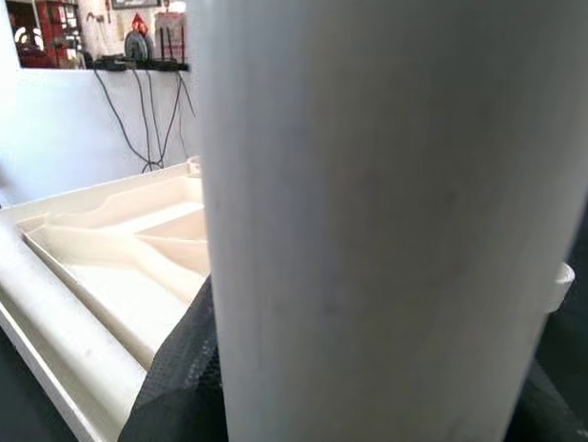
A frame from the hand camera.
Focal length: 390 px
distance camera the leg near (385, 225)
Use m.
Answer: approximately 0.046 m
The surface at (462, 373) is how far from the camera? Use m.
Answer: approximately 0.056 m
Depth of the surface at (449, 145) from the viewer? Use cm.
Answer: approximately 4.3 cm
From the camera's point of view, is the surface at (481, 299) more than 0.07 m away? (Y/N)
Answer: N
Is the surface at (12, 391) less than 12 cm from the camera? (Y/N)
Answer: N
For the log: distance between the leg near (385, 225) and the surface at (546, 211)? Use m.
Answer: approximately 0.022 m
